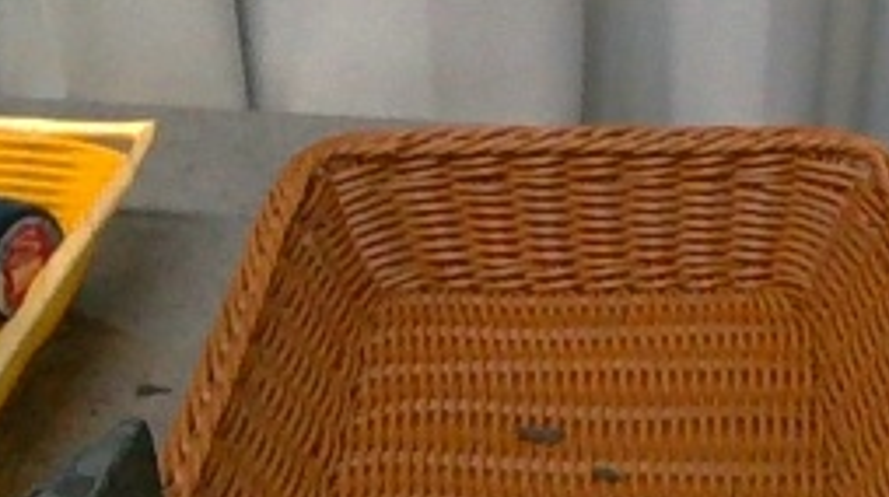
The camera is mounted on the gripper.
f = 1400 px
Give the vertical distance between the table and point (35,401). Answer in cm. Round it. 0
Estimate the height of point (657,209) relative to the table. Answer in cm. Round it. 4
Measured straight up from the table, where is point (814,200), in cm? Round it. 5
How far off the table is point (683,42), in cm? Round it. 5
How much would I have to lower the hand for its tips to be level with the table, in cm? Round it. 27
